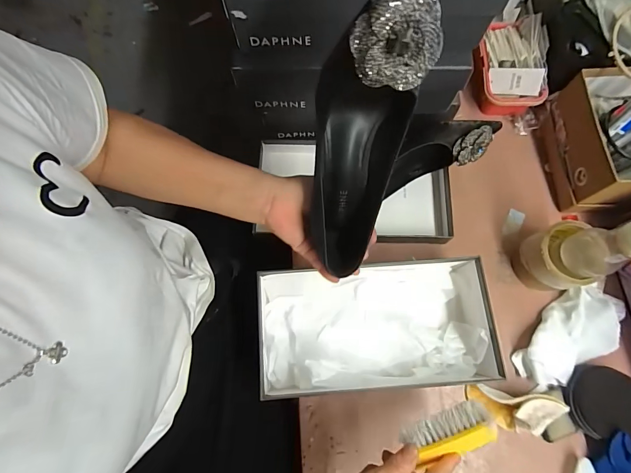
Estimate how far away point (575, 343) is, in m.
0.482
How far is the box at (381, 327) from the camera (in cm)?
48.3
